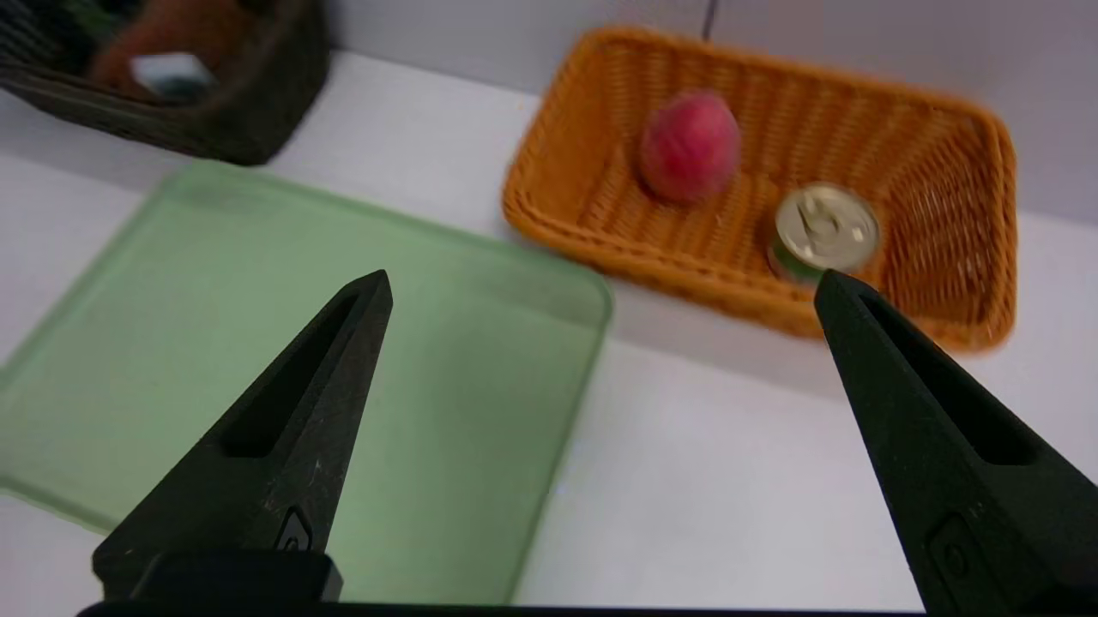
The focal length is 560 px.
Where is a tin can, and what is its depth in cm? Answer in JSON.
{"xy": [826, 226], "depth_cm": 36.8}
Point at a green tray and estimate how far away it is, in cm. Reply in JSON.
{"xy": [129, 411], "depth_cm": 36.8}
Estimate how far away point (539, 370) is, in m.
0.378
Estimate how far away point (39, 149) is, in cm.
48.0
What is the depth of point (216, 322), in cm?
39.8
